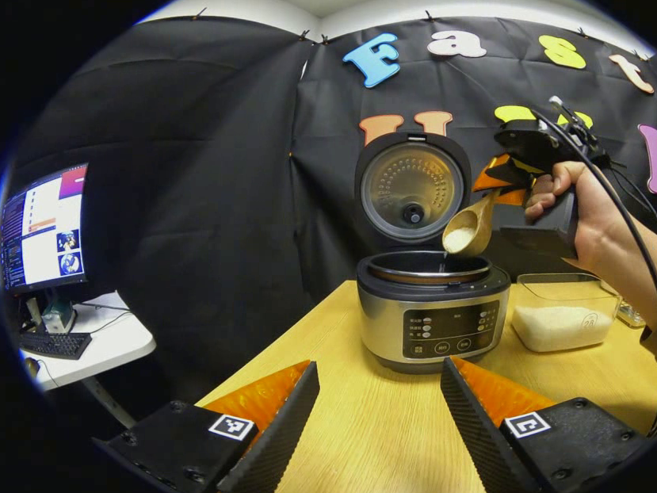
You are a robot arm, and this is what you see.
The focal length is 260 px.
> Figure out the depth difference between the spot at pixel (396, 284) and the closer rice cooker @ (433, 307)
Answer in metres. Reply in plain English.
0.04 m more distance.
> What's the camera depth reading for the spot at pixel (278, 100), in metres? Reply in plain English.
It's 0.78 m away.
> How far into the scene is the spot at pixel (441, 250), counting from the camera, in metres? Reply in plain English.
0.40 m or so.
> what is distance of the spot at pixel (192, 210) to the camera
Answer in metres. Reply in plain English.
Close to 0.66 m.
